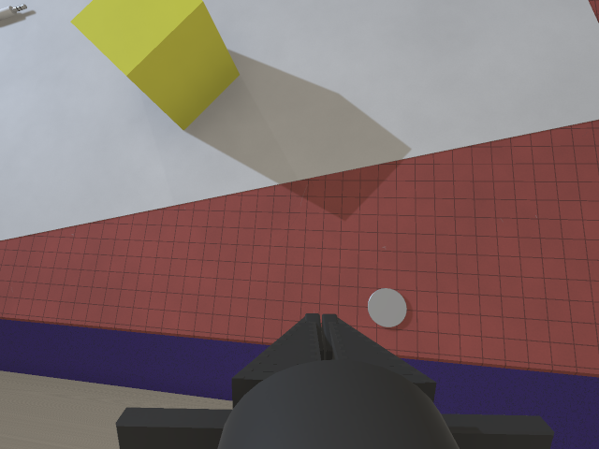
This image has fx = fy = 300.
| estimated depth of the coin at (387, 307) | 18.3 centimetres |
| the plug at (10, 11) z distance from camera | 28.1 centimetres |
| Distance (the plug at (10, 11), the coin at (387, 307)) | 42.5 centimetres |
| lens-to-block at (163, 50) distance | 17.7 centimetres |
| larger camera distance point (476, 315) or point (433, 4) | point (433, 4) |
